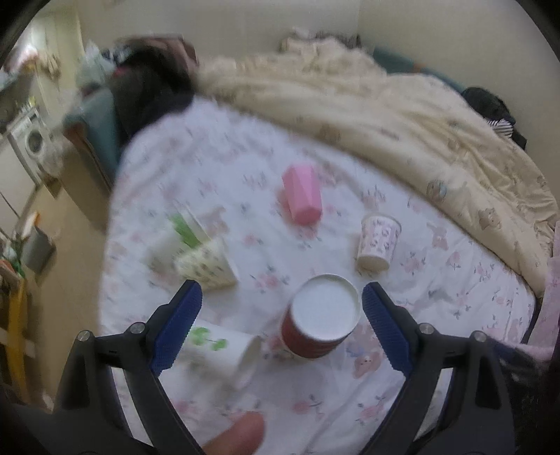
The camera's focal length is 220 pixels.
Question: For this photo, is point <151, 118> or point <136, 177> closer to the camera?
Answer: Point <136, 177>

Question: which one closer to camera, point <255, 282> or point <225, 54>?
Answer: Point <255, 282>

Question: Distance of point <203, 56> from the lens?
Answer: Around 105.0 centimetres

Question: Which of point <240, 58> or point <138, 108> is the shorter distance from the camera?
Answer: Point <138, 108>

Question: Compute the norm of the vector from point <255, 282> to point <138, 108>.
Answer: Around 72.5 centimetres

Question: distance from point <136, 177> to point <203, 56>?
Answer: Around 121.8 centimetres

